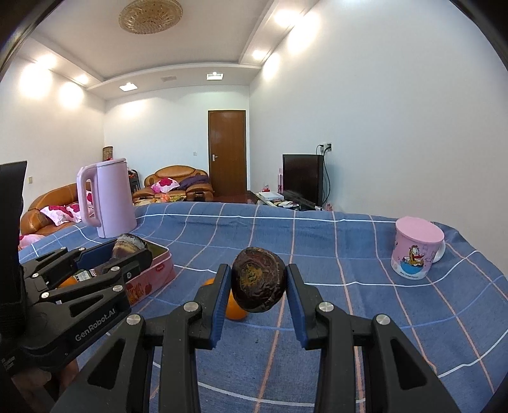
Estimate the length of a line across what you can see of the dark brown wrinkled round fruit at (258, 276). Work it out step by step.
Real span ~ 4.0 cm
Opposite edges: (258, 247), (258, 312)
Span in pixels = 312 - 247 = 65 px
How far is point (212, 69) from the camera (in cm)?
294.2
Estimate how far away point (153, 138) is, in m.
3.709
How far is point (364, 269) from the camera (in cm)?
29.5
